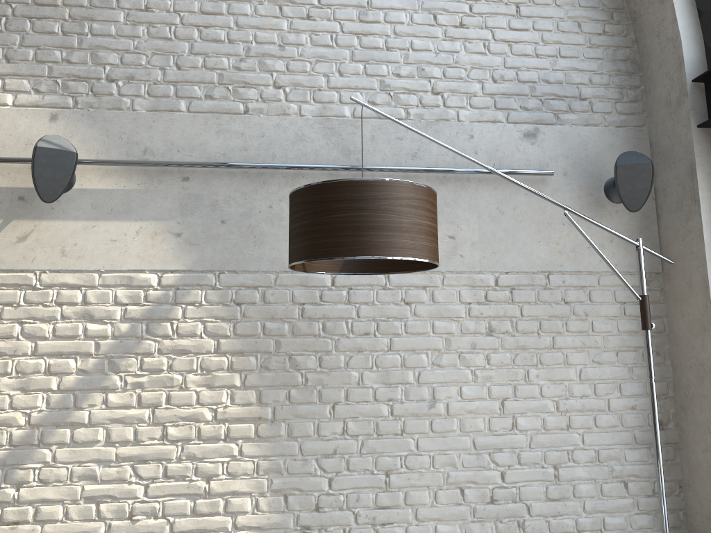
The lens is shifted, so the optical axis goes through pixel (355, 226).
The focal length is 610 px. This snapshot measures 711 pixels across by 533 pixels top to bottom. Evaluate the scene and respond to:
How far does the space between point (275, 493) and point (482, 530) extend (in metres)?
0.97

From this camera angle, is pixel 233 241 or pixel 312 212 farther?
pixel 233 241

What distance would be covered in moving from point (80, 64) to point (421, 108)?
1.72m

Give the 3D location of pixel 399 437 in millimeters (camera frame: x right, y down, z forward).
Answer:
(207, 993, 2891)

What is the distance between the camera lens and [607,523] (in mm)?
2931

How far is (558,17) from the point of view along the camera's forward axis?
11.1 feet

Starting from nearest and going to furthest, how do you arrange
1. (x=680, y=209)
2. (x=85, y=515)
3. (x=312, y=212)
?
(x=312, y=212), (x=85, y=515), (x=680, y=209)

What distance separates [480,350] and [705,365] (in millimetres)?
1029

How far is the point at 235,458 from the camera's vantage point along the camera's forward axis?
2786mm

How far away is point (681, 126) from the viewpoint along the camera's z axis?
120 inches

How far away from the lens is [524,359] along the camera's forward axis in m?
3.03

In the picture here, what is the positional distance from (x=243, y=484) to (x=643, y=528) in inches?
75.6

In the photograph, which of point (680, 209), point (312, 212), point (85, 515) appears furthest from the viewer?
point (680, 209)

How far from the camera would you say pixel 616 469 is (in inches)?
117

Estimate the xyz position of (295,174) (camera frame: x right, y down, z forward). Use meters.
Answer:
(-0.30, -0.26, 3.05)

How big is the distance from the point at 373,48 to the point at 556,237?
1.36 metres

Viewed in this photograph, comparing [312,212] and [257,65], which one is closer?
[312,212]

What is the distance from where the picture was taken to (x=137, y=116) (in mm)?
3001

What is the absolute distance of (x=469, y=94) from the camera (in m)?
3.24

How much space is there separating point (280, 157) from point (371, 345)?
1019 mm

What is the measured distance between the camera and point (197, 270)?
2.91 metres

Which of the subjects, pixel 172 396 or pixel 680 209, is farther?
pixel 680 209

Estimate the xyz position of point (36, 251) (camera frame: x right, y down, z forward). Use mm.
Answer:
(-1471, 115, 2834)
